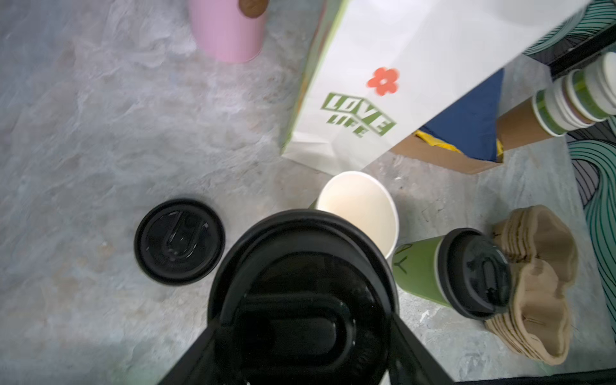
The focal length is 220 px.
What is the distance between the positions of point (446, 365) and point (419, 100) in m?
0.36

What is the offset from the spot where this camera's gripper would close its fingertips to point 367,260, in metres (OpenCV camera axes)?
(0.030, -0.025, 0.003)

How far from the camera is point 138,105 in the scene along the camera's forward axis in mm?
271

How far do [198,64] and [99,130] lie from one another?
14.7cm

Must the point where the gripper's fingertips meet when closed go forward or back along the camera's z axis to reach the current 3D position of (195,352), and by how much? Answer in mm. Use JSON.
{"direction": "back", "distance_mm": 26}

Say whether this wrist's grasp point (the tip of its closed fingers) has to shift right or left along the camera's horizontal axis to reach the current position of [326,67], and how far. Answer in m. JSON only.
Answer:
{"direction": "right", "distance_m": 0.019}

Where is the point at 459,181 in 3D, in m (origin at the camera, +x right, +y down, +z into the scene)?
(0.299, -0.029, 0.410)

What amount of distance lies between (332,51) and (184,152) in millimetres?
216

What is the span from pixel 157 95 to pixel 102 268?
20.3 cm

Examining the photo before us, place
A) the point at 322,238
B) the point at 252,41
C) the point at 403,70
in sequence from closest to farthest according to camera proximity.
the point at 322,238
the point at 403,70
the point at 252,41

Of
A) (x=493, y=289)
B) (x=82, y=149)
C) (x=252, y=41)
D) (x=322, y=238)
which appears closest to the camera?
(x=322, y=238)

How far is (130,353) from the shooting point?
0.22 m

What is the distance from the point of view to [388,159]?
37.0cm

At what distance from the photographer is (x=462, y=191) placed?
40.8 centimetres

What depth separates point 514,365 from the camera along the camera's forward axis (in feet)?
1.17

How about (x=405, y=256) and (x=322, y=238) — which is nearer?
(x=322, y=238)

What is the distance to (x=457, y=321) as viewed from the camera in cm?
34.1

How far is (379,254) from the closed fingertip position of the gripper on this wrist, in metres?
0.04

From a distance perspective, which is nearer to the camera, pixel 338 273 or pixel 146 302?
pixel 338 273

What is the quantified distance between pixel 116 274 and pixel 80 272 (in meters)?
0.03

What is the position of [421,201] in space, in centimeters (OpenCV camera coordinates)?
(20.4, 0.5, 37.3)

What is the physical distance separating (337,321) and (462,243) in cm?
21.1

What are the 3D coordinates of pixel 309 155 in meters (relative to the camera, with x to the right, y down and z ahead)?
(0.009, -0.055, 0.304)

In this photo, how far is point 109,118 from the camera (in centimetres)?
25.9

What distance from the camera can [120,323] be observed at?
0.22 m

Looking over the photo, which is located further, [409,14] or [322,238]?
[409,14]

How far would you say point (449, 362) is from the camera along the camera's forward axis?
32.1 cm
